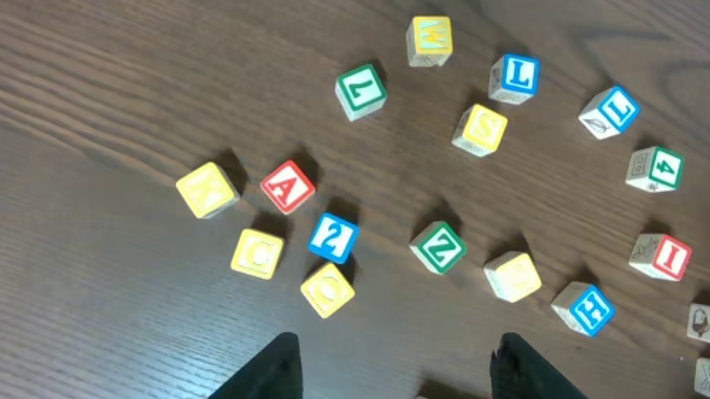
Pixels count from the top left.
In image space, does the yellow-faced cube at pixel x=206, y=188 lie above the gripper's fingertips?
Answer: yes
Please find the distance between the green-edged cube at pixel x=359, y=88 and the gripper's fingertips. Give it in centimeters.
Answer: 28.1 cm
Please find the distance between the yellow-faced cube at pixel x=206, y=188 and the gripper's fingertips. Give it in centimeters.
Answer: 26.9 cm
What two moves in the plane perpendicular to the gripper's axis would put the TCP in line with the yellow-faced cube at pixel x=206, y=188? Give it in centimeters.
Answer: 13.2 cm left, then 6.6 cm down
